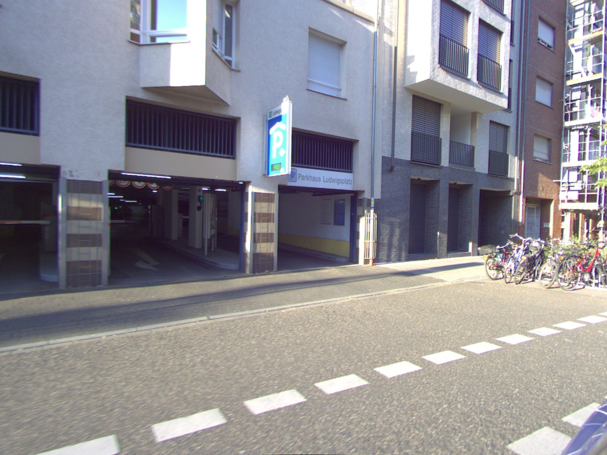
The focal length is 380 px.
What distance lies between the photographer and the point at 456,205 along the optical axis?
1562 centimetres

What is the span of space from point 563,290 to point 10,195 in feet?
74.9

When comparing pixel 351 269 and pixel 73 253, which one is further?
pixel 351 269

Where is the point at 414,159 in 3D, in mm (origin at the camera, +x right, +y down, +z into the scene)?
(3856, -2273, 13018)

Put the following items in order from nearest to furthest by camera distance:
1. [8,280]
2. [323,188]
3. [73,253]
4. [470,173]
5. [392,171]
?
[73,253] → [8,280] → [323,188] → [392,171] → [470,173]

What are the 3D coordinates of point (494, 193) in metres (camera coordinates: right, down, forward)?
(9.21, -1.56, 18.09)

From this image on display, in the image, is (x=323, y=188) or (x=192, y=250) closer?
(x=323, y=188)

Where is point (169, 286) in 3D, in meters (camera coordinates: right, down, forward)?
(-2.71, 1.15, 7.64)

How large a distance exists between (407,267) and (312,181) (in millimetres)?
3787

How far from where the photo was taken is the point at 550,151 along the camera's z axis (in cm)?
1940

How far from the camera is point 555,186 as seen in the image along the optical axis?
19.5 meters

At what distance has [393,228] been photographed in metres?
12.5

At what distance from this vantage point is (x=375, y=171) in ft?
38.9

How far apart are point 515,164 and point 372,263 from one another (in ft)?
32.7

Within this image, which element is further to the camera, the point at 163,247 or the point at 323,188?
the point at 163,247

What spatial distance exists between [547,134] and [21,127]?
21461 millimetres

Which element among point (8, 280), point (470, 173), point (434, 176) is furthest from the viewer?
point (470, 173)

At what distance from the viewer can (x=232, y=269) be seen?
9.95 metres

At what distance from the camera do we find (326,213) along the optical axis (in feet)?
45.0

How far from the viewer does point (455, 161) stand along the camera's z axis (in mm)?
14501

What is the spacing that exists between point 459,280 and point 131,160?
805 centimetres

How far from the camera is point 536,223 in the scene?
19.8 metres

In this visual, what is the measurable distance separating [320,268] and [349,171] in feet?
10.2
